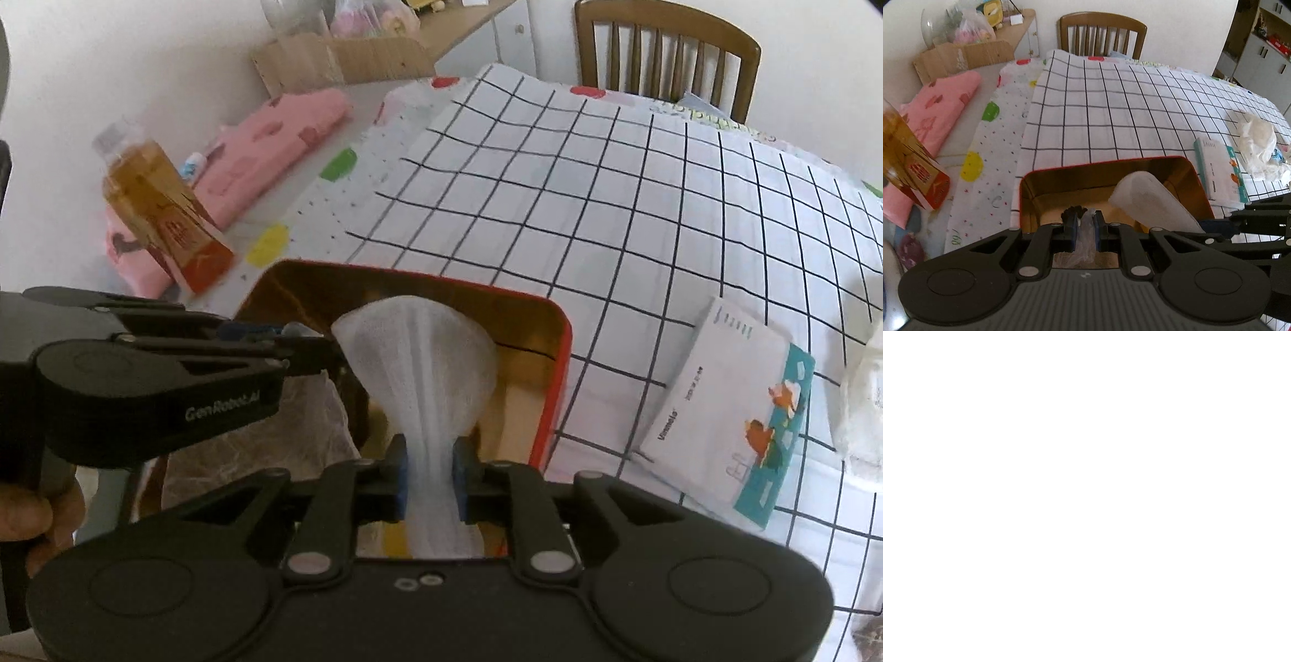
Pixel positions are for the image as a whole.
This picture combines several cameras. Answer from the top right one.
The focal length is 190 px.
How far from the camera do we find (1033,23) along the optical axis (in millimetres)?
692

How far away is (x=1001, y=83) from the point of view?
35.1 centimetres

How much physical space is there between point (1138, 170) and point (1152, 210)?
6.6 cm

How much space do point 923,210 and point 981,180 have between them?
0.366ft

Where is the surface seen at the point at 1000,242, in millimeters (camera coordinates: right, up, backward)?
(-40, -34, -79)

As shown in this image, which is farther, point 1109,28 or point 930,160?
point 1109,28

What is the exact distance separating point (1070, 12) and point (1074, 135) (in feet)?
3.02

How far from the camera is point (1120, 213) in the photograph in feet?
0.71

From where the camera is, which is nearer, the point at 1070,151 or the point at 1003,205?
the point at 1003,205

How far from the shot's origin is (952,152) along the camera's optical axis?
0.26 meters

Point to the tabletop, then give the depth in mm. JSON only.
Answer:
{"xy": [1112, 107], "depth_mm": 322}

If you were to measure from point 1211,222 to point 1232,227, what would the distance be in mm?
23

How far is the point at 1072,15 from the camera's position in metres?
0.72

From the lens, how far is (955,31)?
341 millimetres

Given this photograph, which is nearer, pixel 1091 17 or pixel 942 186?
pixel 942 186

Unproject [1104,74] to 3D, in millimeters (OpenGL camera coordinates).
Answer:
(42, 211, -382)

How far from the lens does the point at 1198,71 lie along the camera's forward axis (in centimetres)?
109.3

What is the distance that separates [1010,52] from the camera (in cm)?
41.4
